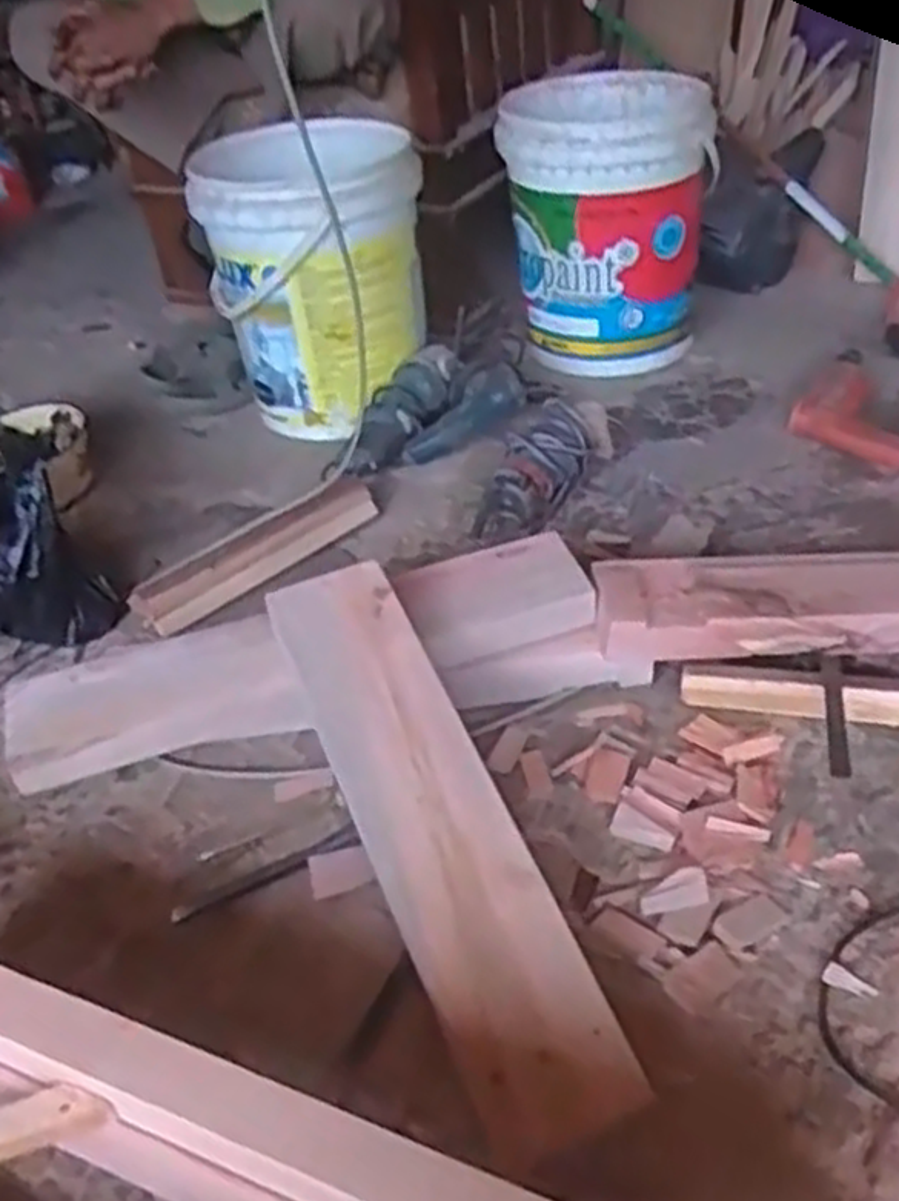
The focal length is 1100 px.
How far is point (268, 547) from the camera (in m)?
1.30
